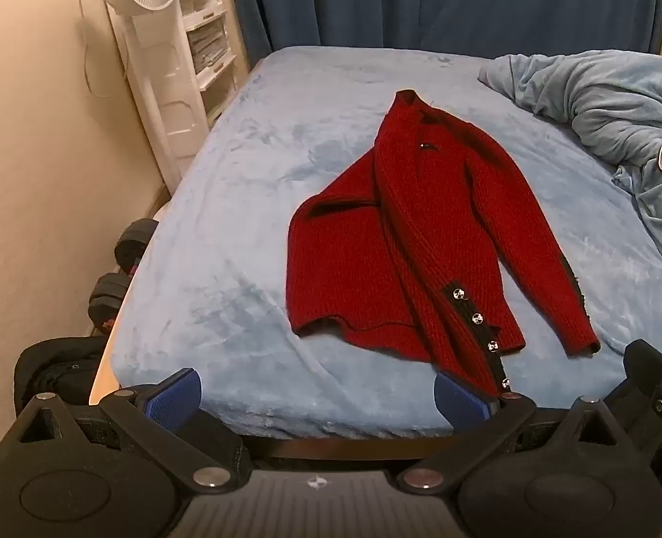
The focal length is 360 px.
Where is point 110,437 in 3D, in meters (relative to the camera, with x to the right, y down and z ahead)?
(-0.057, 0.043, 0.073)

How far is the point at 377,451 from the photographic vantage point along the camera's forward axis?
15.56 inches

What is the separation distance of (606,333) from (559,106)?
0.767 metres

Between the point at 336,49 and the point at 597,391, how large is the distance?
58.75 inches

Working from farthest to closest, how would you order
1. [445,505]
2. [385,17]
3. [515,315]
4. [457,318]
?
[385,17] > [515,315] > [457,318] > [445,505]

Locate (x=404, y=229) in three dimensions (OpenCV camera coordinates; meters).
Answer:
(0.100, -0.054, 0.482)

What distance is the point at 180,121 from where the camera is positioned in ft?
3.808

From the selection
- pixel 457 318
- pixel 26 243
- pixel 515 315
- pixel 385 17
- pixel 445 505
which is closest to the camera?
pixel 445 505

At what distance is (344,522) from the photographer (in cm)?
4.8

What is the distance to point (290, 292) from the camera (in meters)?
0.456

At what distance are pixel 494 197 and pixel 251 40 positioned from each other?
4.399 feet

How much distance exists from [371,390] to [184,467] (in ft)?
1.159

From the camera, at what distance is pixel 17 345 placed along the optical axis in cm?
59.3

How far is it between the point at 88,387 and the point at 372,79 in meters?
1.159

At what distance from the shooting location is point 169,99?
3.556 feet

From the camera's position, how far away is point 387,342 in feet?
1.366

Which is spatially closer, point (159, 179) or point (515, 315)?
point (515, 315)

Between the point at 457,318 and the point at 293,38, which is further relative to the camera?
the point at 293,38

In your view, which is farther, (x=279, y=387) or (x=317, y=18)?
(x=317, y=18)

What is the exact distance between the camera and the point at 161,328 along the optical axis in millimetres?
441

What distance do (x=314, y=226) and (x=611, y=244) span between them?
569 millimetres

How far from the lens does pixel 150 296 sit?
0.483 m

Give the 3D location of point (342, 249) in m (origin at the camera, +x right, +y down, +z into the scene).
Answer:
(0.015, -0.027, 0.501)
